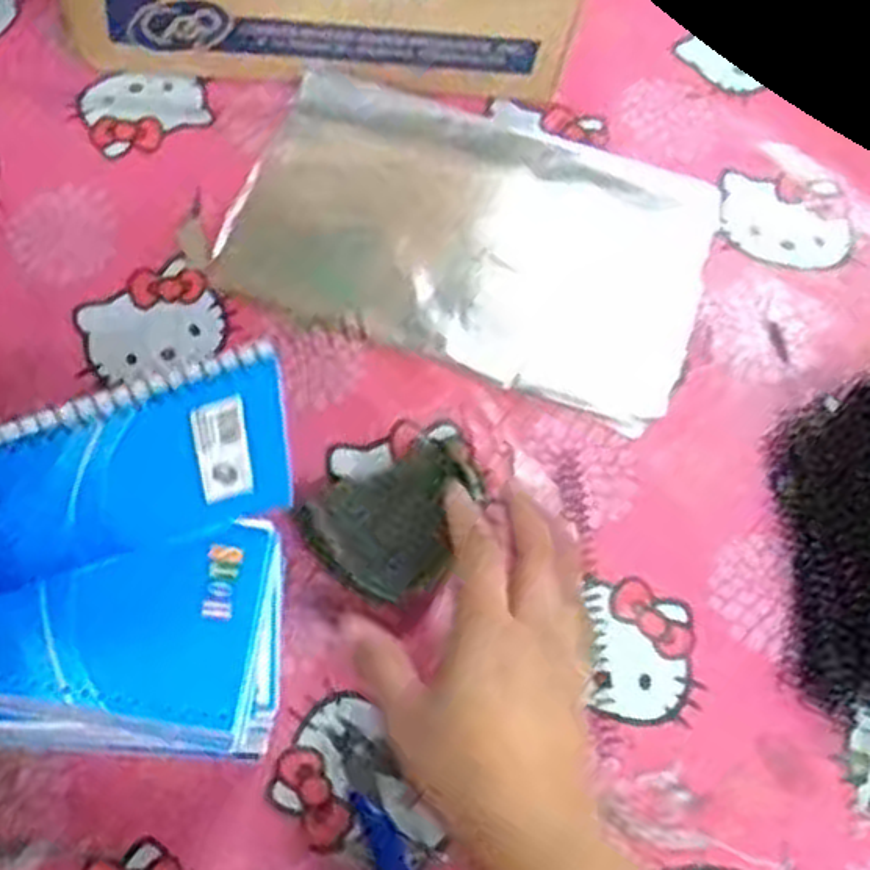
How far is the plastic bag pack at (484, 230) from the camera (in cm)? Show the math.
Opposite edges: (182, 233), (668, 403)
Actual size ≈ 29.5 cm
Size in pixels = √((668 - 182)² + (403 - 233)²) = 515 px
Focal length ≈ 1140 px
Depth = focal length · actual size / size in pixels = 1140 · 29.5 / 515 = 65.3 cm
